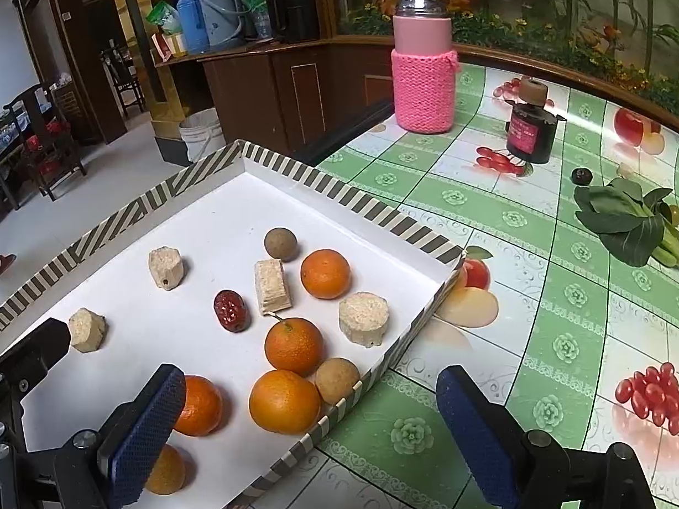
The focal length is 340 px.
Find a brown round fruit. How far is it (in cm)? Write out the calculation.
Position in the image: (281, 243)
Opposite edges: (274, 228), (289, 261)
Span in pixels = √((289 - 274)² + (261 - 228)²) = 36 px
True span ≈ 2.5 cm
Depth = focal length · true span / span in pixels = 340 · 2.5 / 36 = 23.6 cm
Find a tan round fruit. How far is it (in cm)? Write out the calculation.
Position in the image: (337, 380)
Opposite edges: (320, 393), (351, 362)
Span in pixels = √((351 - 320)² + (393 - 362)²) = 44 px
True span ≈ 2.2 cm
Depth = focal length · true span / span in pixels = 340 · 2.2 / 44 = 17.0 cm
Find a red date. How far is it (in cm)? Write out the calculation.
Position in the image: (231, 311)
Opposite edges: (221, 290), (241, 331)
Span in pixels = √((241 - 221)² + (331 - 290)²) = 46 px
True span ≈ 2.9 cm
Depth = focal length · true span / span in pixels = 340 · 2.9 / 46 = 21.4 cm
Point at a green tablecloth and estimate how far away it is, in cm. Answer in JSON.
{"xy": [577, 281], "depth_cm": 20.0}
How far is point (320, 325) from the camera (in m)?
0.20
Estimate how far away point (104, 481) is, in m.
0.06
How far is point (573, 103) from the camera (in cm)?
33.0
